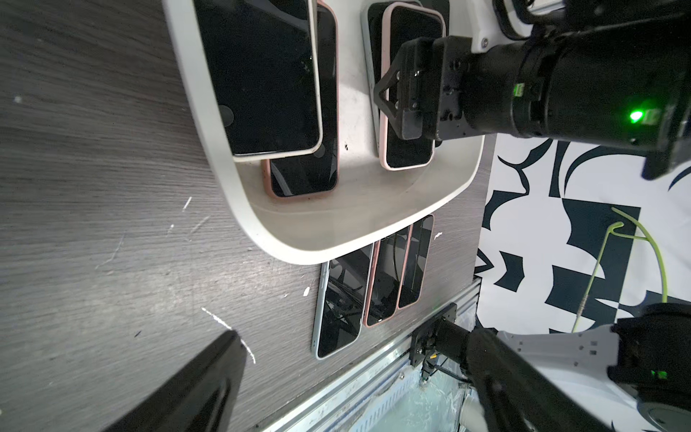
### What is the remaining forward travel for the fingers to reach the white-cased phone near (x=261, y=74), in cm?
Approx. 10.7 centimetres.

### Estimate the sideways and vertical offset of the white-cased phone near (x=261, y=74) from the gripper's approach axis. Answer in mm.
Go 56 millimetres left and 90 millimetres up.

